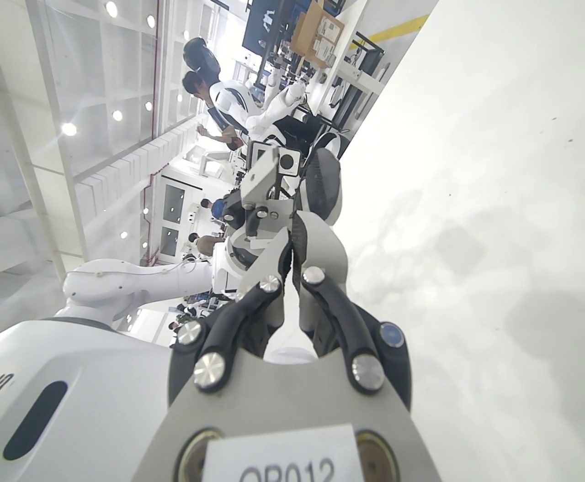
Measured in 3D, the distance from the point at (324, 295) to the point at (465, 272) is 19.9 centimetres.
From the camera's viewpoint, the farther of the point at (465, 272) and the point at (324, 295) is the point at (465, 272).
The distance from the camera to the point at (252, 44) is 293.5 centimetres.
Going straight from the point at (99, 266) to the point at (252, 44) covers 372.1 centimetres.
